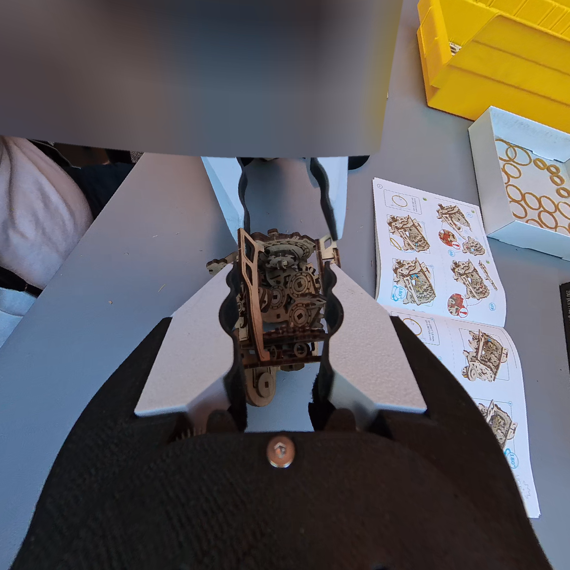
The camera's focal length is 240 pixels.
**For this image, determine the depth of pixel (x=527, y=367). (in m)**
0.235 meters

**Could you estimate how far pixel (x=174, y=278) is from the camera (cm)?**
19.6 centimeters

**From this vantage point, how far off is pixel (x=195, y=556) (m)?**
0.038 meters

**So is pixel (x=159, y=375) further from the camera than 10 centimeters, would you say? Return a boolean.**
false

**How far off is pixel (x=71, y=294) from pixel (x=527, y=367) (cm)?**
40.7 centimeters

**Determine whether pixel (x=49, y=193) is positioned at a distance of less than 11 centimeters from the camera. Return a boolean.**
false

